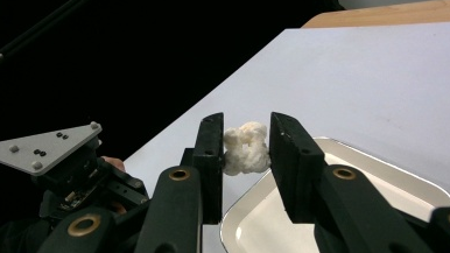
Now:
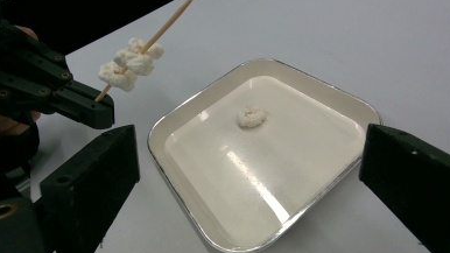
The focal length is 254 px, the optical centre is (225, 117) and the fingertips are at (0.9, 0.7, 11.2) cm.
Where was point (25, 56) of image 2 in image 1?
[114, 188]
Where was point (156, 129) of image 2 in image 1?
[226, 223]
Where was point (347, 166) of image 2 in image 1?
out of view
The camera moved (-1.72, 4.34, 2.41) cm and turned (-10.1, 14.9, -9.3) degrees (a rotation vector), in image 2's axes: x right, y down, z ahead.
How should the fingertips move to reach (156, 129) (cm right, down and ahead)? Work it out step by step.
Same point in image 1: (226, 223)
Lens distortion: small
Corrected for the turn = (226, 223) rotated by (10.1, -14.9, 9.3) degrees = (147, 170)
Disparity in y = 170 - 129 = 41 px
Pixels from centre = 170 - 117 = 53 px
Depth = (focal length * move down - pixels from centre * move ahead) / disparity = (254 * 4.34 - 53 * 2.41) / 41 = (1102.36 - 127.73) / 41 = 974.63 / 41 = 23.8 cm
Right of the camera = (x - centre x) * depth / focal length = (156 - 225) * 23.8 / 254 = -6.5 cm
Down from the camera = (y - centre y) * depth / focal length = (129 - 117) * 23.8 / 254 = 1.1 cm
Offset = (right, down, depth) - fingertips = (-6.5, 1.1, 23.8) - (0.9, 0.7, 11.2) = (-7.4, 0.4, 12.6) cm
Would closing now pinch that exact spot? no
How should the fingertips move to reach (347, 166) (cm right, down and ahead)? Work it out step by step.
Same point in image 1: out of view, so can't triangulate
Estimated depth ≈ 15.8 cm
Right of the camera = (x - centre x) * depth / focal length = (347 - 225) * 15.8 / 254 = 7.6 cm
Down from the camera = (y - centre y) * depth / focal length = (166 - 117) * 15.8 / 254 = 3.0 cm
Offset = (right, down, depth) - fingertips = (7.6, 3.0, 15.8) - (0.9, 0.7, 11.2) = (6.7, 2.3, 4.6) cm
Would closing now pinch that exact spot? no
